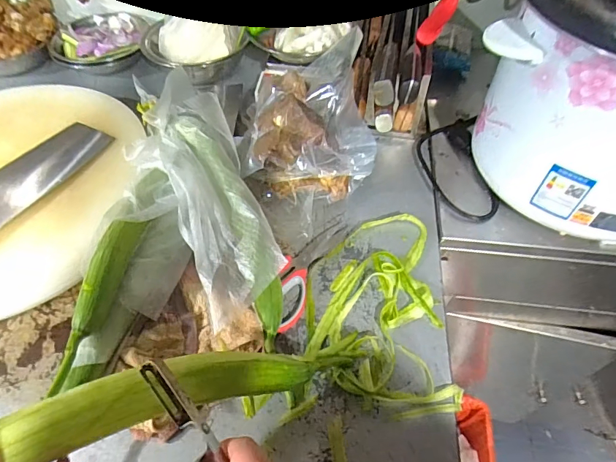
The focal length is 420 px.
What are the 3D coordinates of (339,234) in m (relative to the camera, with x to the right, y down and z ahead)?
(0.040, 0.004, 0.554)

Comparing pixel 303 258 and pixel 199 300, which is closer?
pixel 199 300

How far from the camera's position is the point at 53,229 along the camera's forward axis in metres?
0.51

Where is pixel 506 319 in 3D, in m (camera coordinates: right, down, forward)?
(0.314, 0.141, 0.686)

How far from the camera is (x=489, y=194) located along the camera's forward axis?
0.59 m

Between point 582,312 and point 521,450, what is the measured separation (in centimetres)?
65.7

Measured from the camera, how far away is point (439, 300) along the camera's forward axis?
19.87 inches

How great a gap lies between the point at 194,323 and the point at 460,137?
473 millimetres

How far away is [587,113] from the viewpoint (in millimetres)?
427

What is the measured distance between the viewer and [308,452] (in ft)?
1.30

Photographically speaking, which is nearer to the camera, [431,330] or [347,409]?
[347,409]

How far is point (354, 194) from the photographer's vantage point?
0.60 metres

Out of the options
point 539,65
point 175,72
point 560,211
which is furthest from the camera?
point 175,72

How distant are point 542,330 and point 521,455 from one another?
0.63 m

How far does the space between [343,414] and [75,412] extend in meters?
0.25

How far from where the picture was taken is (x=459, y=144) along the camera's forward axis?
643mm

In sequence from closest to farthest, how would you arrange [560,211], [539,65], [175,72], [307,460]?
[307,460]
[539,65]
[560,211]
[175,72]

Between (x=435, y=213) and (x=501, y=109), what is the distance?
14.9 cm

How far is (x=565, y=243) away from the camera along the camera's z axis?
0.56 m

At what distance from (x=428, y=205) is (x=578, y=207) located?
0.555ft

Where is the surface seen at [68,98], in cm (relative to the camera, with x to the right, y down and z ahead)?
(-37.5, -20.8, 62.9)

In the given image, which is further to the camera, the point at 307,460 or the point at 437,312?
the point at 437,312

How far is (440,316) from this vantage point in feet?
1.62
